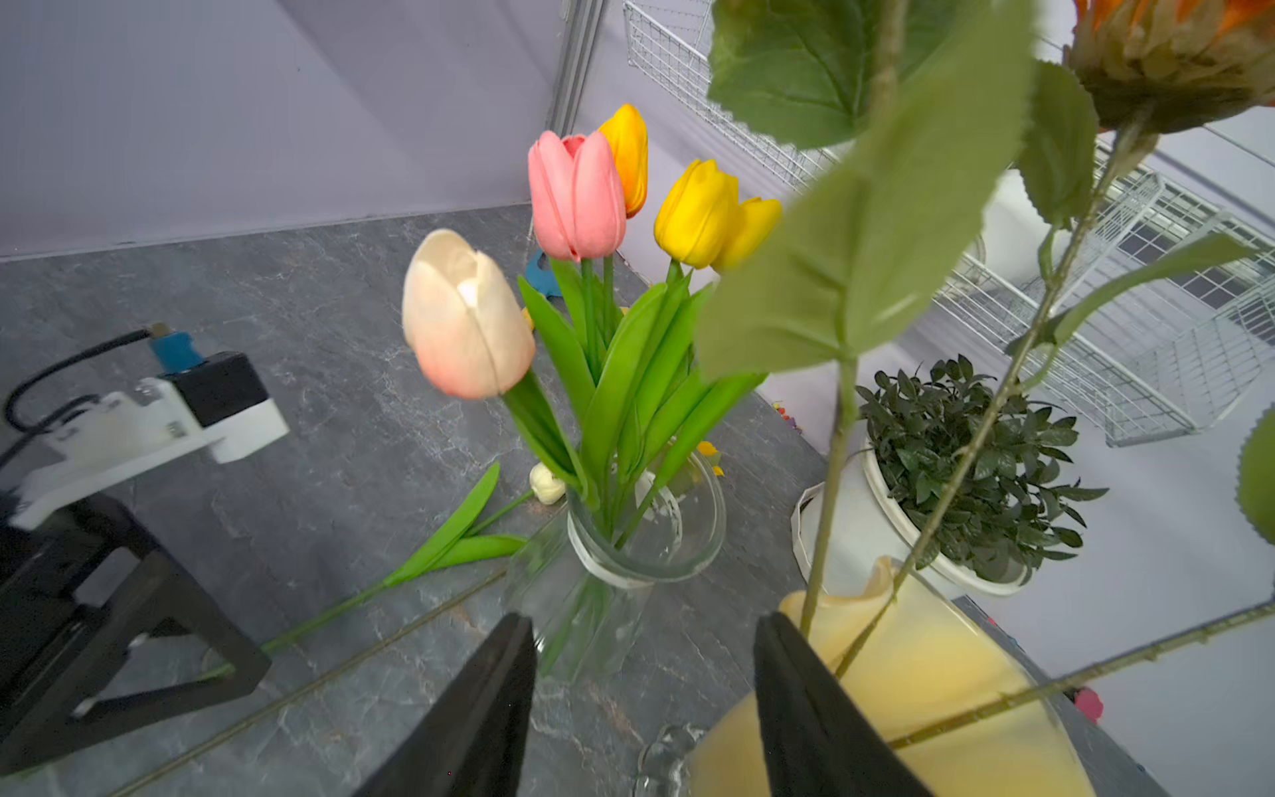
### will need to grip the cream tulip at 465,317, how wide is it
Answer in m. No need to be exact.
Looks like 0.03 m.

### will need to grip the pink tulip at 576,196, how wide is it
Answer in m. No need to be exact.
Looks like 0.03 m.

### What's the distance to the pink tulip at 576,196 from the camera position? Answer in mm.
It's 157 mm away.

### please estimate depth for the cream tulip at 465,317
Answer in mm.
123 mm or so.

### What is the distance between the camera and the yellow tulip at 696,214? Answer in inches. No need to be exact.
8 in.

